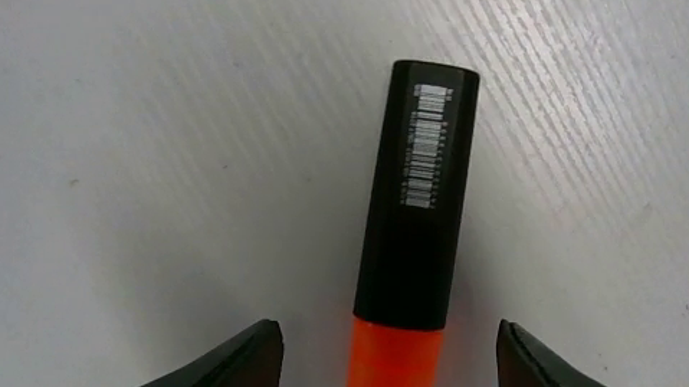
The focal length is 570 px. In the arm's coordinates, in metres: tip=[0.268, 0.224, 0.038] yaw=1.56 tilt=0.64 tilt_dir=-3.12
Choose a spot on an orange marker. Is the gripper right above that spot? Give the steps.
Orange marker: at (414, 239)
Spot straight below the gripper: (390, 319)
Offset right in the image ≈ 0.007 m
Offset up in the image ≈ 0.022 m
Image right, in the arm's axes = (cos(yaw), sin(yaw)) = (cos(1.56), sin(1.56)) = (0.011, 1.000)
Image up, in the arm's axes = (-sin(yaw), cos(yaw)) = (-1.000, 0.011)
Move = offset right · image right + offset up · image up = 0.007 · (0.011, 1.000) + 0.022 · (-1.000, 0.011) = (-0.022, 0.007) m
Goal = tip + move = (0.268, 0.224) + (-0.022, 0.007) = (0.246, 0.231) m
Length of the move = √((-0.022)² + 0.007²) = 0.023 m
Lined up (within 0.02 m)? 0.023 ≥ 0.02, so no
